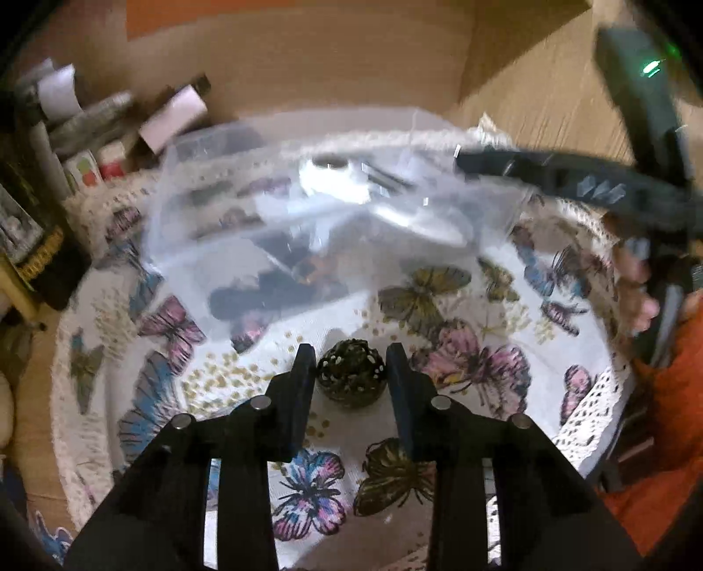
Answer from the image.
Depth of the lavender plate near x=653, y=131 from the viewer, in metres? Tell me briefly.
This photo doesn't show any lavender plate.

Does the photo show a dark openwork metal ball?
yep

The cloth near x=440, y=308: more than 0.3 m from the lens or not?
nope

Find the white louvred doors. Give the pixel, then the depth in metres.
I don't see any white louvred doors in this image.

